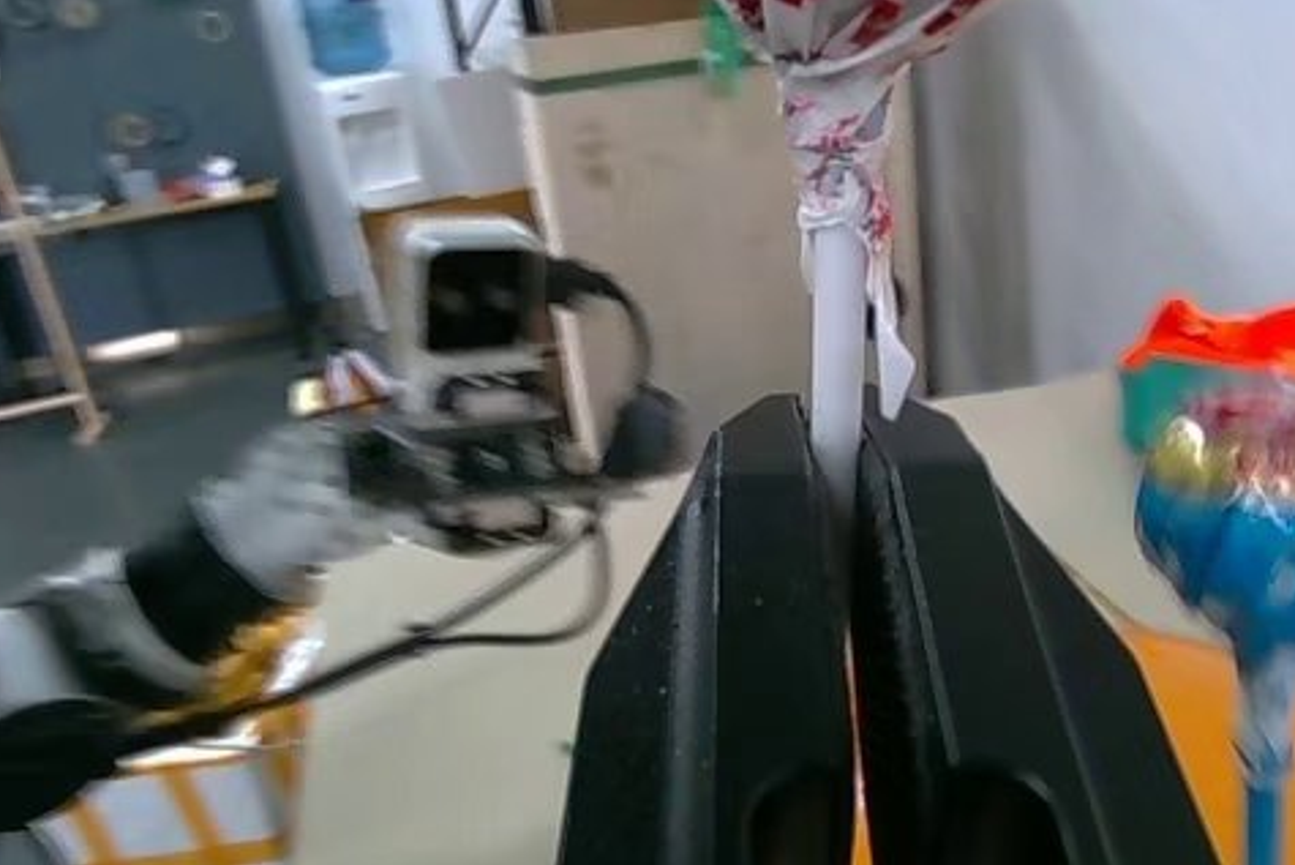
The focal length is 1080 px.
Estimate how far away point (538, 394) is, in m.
0.363
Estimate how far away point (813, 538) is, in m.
0.070
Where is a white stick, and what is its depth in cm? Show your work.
Pixel: (835, 249)
Edge pixels: (836, 511), (840, 227)
Span in the image = sqrt((840 - 836)^2 + (511 - 227)^2) = 284 px
True span ≈ 2.3 cm
Distance = focal length * true span / span in the image = 1080 * 2.3 / 284 = 8.7 cm
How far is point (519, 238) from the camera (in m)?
0.353
